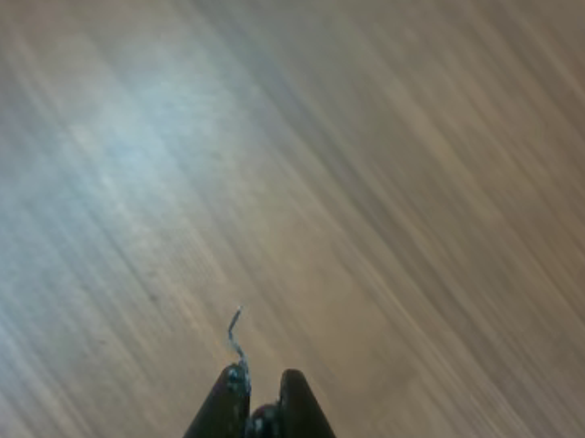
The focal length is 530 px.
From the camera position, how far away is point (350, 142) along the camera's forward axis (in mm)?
320

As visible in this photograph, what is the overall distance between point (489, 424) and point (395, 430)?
5.7 centimetres

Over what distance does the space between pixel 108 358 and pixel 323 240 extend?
0.461 feet

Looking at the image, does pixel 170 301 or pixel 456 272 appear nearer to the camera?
pixel 170 301

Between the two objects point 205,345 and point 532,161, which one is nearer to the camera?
point 205,345

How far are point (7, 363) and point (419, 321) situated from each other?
0.238 metres

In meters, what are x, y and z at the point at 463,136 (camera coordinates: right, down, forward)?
(0.106, -0.052, 0.329)

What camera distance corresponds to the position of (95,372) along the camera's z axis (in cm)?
29.0

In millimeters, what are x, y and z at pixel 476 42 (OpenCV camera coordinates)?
(116, -112, 335)

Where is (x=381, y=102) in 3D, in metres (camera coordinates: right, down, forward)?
(0.054, -0.072, 0.324)

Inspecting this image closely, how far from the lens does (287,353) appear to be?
0.304 m

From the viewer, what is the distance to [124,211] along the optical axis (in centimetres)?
29.9

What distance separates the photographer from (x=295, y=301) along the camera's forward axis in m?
0.307

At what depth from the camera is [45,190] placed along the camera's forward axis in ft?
0.967

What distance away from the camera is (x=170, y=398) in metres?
0.294

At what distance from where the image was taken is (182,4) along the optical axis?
1.030ft

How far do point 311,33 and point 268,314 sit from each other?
17.4 cm

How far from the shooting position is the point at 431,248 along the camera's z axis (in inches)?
12.60

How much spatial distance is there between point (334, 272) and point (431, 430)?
0.108 meters

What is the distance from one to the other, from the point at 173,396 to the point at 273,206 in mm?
123

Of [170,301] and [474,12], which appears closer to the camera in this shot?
[170,301]
